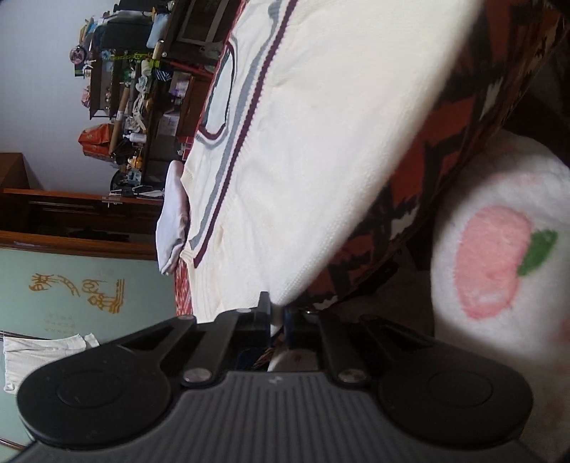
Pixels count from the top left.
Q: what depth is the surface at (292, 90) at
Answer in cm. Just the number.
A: 12.4
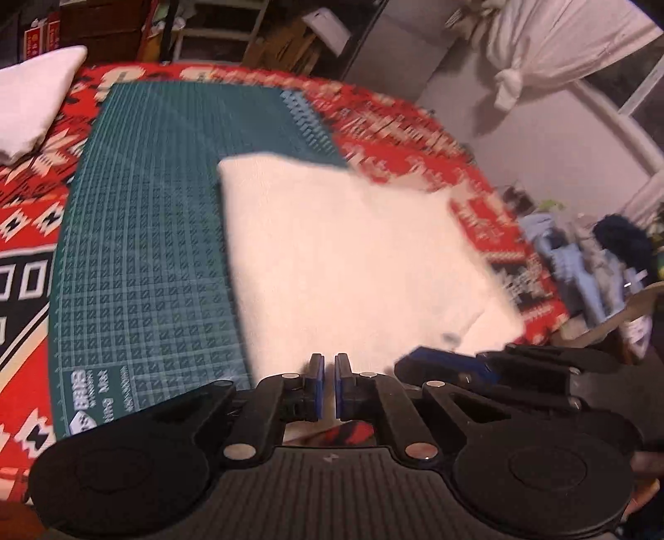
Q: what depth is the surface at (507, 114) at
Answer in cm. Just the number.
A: 119.7
